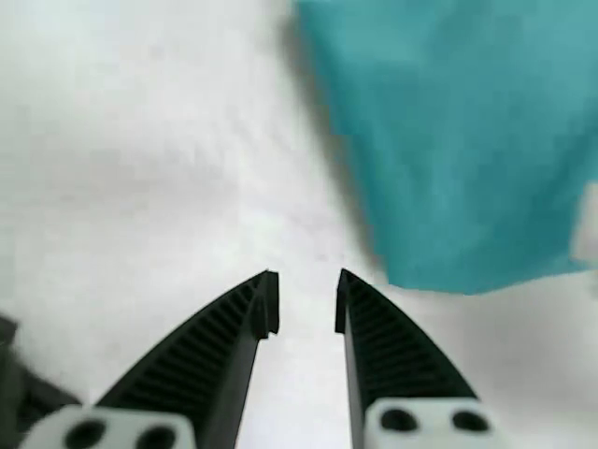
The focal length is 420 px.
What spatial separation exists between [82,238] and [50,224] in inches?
0.55

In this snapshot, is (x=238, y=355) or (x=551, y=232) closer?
(x=238, y=355)

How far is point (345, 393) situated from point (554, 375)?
0.329ft

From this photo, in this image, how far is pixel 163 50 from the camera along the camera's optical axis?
15.6 centimetres

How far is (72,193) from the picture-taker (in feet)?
0.58

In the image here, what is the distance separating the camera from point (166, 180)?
173mm

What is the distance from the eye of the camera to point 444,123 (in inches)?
6.38

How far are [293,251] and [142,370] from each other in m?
0.10

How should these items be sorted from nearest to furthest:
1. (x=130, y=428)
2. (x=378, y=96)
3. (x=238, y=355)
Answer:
(x=130, y=428) → (x=238, y=355) → (x=378, y=96)

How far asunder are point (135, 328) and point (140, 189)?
6.8 cm

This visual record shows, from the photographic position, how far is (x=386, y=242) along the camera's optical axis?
17.7cm

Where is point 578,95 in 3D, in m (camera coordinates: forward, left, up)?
(0.158, -0.105, 0.048)

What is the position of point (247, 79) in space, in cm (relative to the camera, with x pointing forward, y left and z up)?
(15.9, 1.9, 5.5)

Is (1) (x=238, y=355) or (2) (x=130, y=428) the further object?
(1) (x=238, y=355)

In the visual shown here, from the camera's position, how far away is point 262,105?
162 millimetres

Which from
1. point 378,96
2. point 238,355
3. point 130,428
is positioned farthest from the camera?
point 378,96

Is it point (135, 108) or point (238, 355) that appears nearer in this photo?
point (238, 355)

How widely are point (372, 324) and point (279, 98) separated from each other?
96mm

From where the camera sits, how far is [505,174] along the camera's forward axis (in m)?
0.17

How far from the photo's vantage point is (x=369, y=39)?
5.98 inches

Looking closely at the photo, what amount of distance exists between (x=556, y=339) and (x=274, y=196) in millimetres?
145

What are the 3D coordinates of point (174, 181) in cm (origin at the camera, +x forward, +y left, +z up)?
(17.3, 5.1, 1.8)

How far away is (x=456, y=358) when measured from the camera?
0.20m
